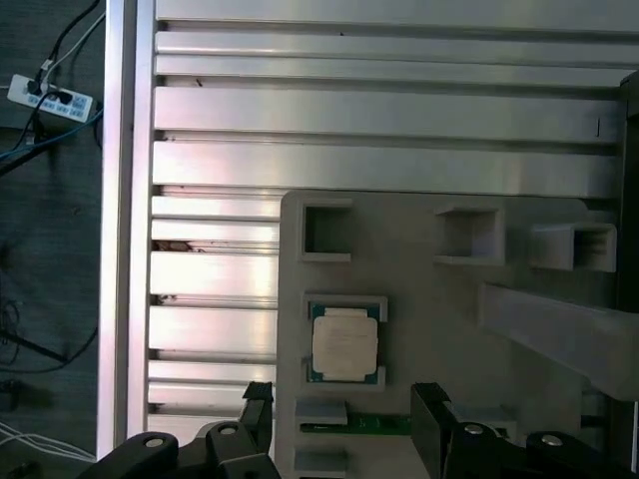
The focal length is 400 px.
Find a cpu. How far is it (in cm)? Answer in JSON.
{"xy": [344, 344], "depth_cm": 26.2}
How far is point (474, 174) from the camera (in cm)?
28.2
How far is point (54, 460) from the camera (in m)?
1.134
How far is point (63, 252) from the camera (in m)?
1.114
